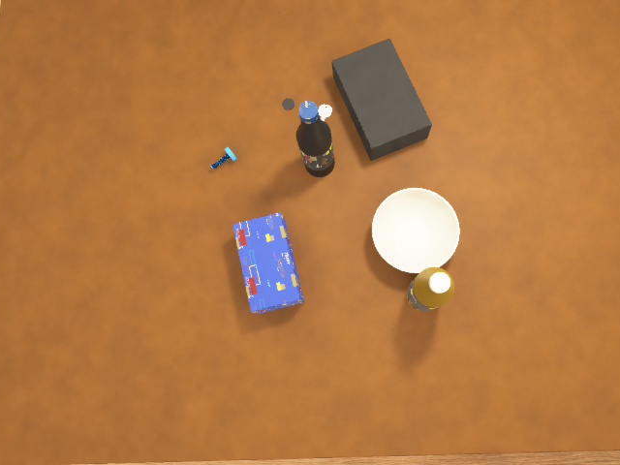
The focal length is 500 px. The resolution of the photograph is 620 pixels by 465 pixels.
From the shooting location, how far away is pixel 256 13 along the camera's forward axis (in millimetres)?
1070

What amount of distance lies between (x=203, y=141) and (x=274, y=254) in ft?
0.973

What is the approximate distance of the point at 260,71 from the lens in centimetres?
104.0

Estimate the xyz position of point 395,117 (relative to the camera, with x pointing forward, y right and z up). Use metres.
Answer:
(0.920, 0.159, 0.213)

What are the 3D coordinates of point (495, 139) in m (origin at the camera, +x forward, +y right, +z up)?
(0.961, 0.364, 0.183)

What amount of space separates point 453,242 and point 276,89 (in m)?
0.473

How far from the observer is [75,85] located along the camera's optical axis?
107.3 centimetres

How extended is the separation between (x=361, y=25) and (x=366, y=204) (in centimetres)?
38.8

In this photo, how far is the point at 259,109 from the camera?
1.022 metres

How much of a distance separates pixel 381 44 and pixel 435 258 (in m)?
0.422

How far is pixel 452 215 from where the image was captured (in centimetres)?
88.7

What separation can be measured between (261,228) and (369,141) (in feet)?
0.830

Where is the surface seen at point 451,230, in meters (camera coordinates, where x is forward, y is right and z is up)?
(0.896, 0.258, 0.004)

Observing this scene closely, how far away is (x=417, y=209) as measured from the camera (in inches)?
36.81

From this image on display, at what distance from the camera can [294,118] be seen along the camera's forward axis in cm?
101.1

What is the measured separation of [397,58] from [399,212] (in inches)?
11.57

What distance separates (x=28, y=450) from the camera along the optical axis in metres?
0.923

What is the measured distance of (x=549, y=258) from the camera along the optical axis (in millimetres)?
903
